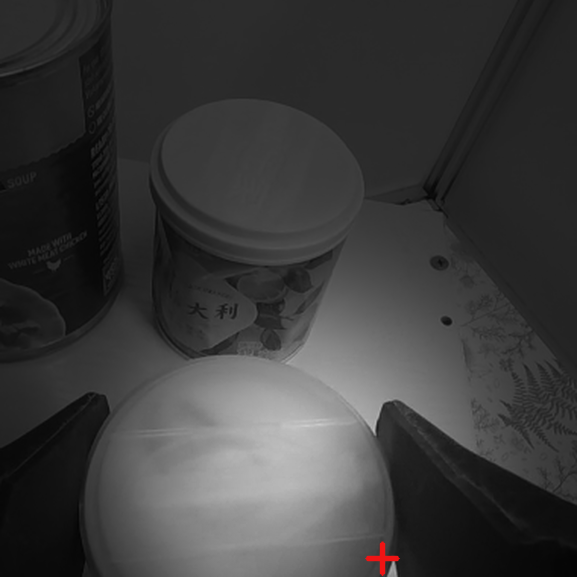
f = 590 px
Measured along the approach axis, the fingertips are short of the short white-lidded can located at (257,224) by 4.9cm.
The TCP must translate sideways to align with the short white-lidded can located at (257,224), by 0.5cm to the right.
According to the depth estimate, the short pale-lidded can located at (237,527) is 11.7cm from the camera.
